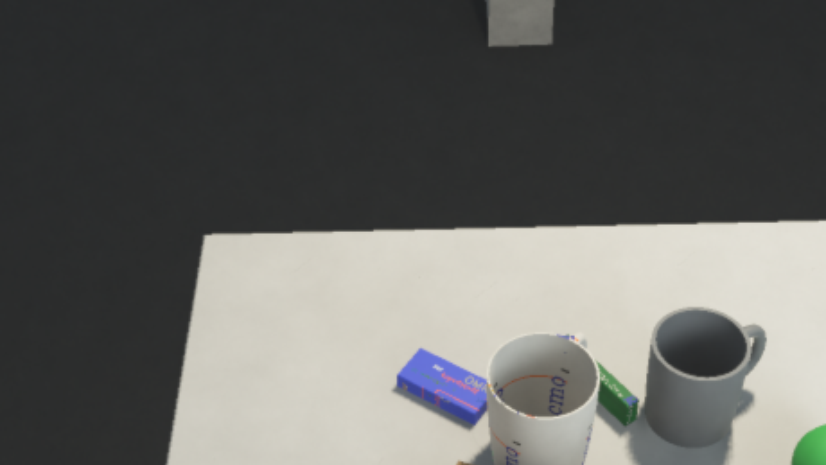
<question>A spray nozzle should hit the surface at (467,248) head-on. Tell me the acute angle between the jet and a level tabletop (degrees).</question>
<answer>90 deg</answer>
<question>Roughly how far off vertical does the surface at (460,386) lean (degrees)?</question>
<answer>90 deg</answer>
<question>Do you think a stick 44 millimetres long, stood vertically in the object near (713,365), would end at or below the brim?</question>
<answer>yes</answer>
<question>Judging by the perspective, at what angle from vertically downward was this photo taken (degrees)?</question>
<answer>46 deg</answer>
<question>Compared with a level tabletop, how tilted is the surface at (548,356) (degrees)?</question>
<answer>89 deg</answer>
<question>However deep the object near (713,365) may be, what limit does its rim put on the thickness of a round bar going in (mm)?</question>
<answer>68 millimetres</answer>
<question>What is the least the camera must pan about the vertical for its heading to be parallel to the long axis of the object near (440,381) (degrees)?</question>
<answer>54 deg</answer>
